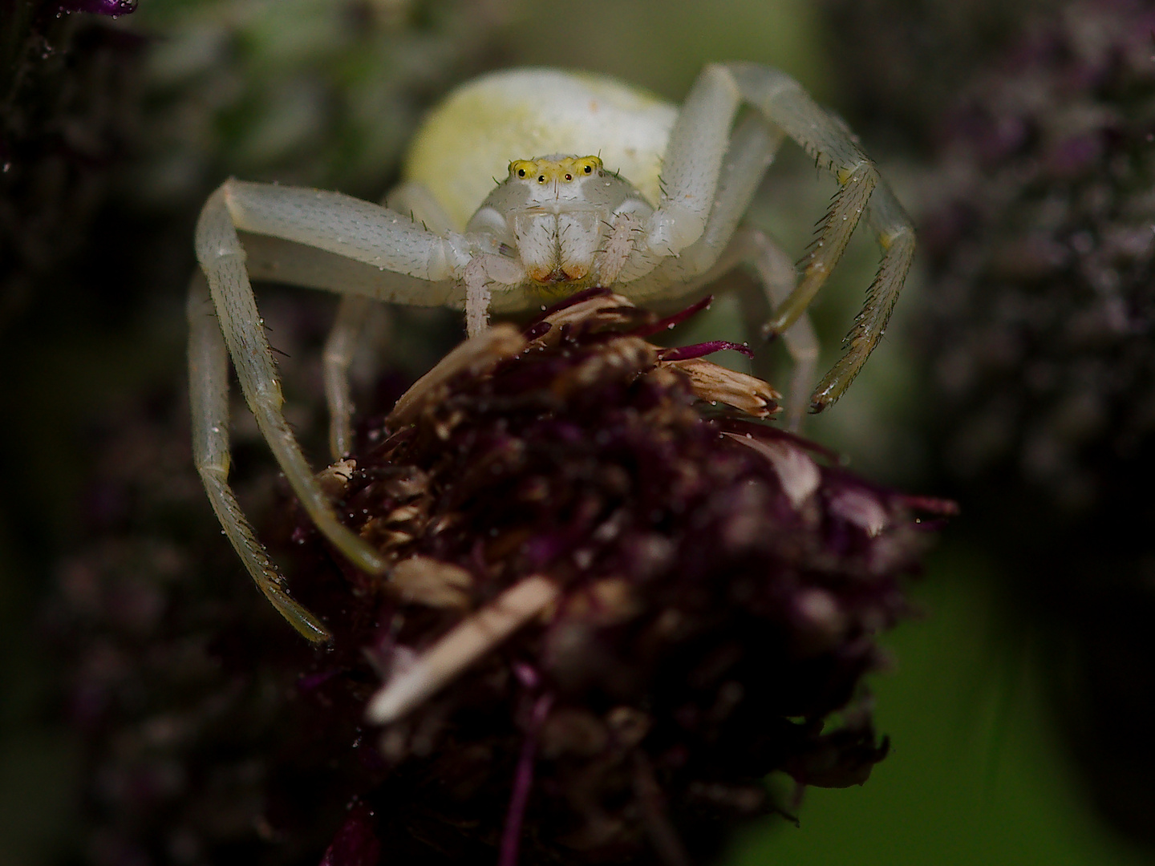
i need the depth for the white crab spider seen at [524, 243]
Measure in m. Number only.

0.032

